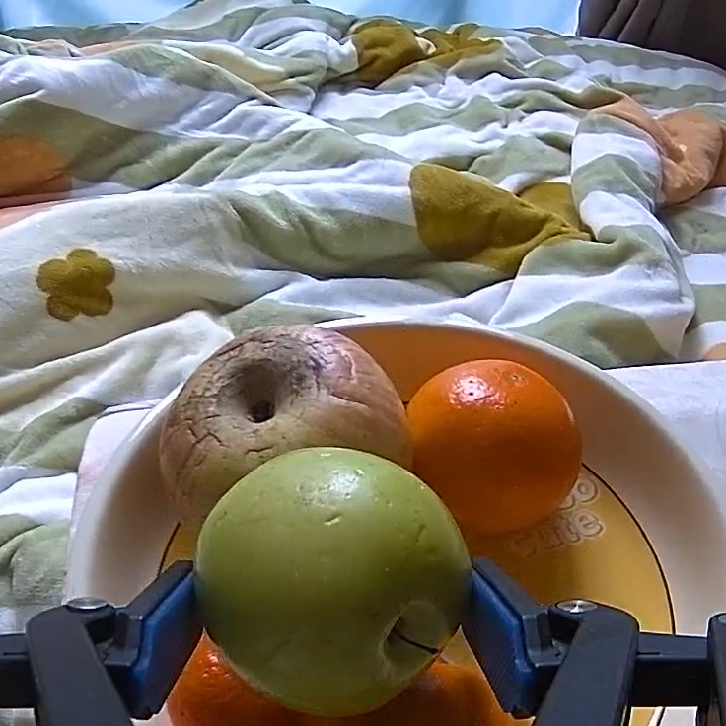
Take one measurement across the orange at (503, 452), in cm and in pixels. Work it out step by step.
Actual span ≈ 5.5 cm
Edge pixels: (444, 369), (550, 518)
Span in pixels = √((550 − 444)² + (518 − 369)²) = 183 px
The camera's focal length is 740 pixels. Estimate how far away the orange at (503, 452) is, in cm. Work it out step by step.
Depth = focal length × actual span / span in pixels = 740 × 5.5 / 183 = 22.2 cm
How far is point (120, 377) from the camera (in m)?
0.533
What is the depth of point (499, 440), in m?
0.205
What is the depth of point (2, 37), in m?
0.711
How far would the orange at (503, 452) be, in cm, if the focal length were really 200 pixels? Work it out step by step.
Depth = focal length × actual span / span in pixels = 200 × 5.5 / 183 = 6.0 cm
